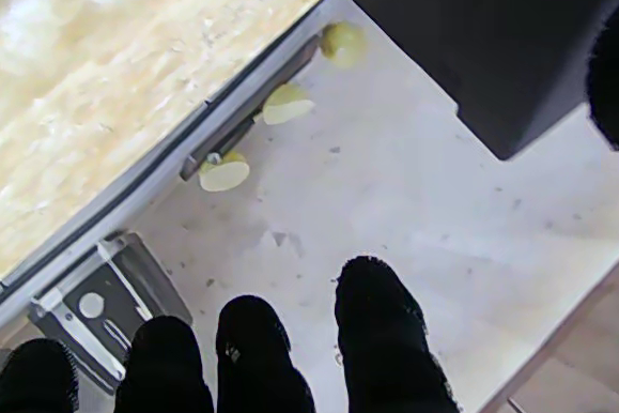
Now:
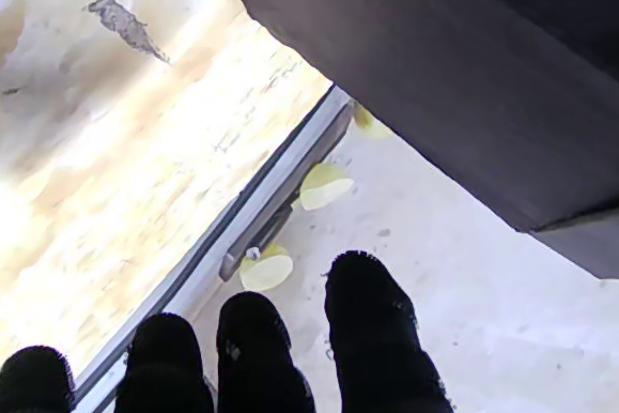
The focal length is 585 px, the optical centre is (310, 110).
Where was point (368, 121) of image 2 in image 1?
[333, 50]
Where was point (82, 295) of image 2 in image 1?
[69, 150]
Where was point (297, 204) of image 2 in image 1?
[260, 118]
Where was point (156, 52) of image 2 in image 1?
out of view
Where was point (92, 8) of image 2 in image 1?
out of view
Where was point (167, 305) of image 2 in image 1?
[127, 197]
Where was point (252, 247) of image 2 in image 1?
[214, 153]
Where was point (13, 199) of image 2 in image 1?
[49, 18]
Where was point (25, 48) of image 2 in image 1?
out of view
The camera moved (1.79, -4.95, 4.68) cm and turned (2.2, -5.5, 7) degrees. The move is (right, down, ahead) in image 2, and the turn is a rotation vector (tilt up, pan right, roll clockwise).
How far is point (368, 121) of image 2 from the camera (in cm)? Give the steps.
Match in image 1: (333, 50)
Lens distortion: small
Without the rotation = (333, 50) rotated by (-2.2, 5.5, -7) degrees = (383, 66)
Shift in y = 66 - 121 = -55 px
Pixels from centre = 66 - 110 = -44 px
Depth = (focal length * move down - pixels from centre * move ahead) / shift = (585 * (-4.95) - (-44) * 4.68) / (-55) = (-2895.75 - (-205.92)) / (-55) = -2689.83 / (-55) = 48.9 cm
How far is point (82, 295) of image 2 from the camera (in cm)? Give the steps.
Match in image 1: (69, 150)
Lens distortion: small
Without the rotation = (69, 150) rotated by (-2.2, 5.5, -7) degrees = (139, 196)
Shift in y = 196 - 295 = -99 px
Pixels from centre = 196 - 110 = 86 px
Depth = (focal length * move down - pixels from centre * move ahead) / shift = (585 * (-4.95) - 86 * 4.68) / (-99) = (-2895.75 - 402.48) / (-99) = -3298.23 / (-99) = 33.3 cm
